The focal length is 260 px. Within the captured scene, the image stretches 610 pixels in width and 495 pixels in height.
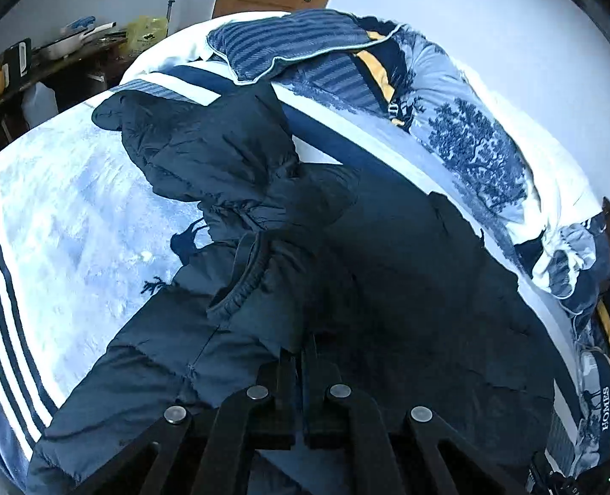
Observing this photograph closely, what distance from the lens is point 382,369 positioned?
0.621ft

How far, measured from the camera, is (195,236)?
0.256 meters

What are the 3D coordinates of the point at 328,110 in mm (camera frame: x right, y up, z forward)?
(58, 325, 557)

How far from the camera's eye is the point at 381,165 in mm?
469

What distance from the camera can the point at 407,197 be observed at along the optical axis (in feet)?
1.136

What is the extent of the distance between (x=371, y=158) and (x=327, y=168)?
176 millimetres

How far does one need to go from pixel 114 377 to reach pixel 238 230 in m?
0.166

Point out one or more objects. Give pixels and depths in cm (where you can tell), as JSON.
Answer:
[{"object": "dark navy puffer jacket", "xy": [401, 279], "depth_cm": 25.8}, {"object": "bed cover", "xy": [62, 236]}, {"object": "cluttered table", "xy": [40, 65]}]

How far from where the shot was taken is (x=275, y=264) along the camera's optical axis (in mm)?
177

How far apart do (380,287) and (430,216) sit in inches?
6.30

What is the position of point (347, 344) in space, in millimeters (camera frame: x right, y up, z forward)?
(34, -75, 192)

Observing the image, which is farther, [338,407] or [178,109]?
[178,109]

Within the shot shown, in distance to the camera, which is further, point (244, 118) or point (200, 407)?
point (244, 118)

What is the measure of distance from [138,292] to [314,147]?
14.18 inches

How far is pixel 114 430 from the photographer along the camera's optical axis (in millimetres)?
109

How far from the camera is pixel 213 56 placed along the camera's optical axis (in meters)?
0.632

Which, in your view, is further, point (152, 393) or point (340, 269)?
point (340, 269)

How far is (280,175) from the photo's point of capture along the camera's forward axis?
26.7 cm
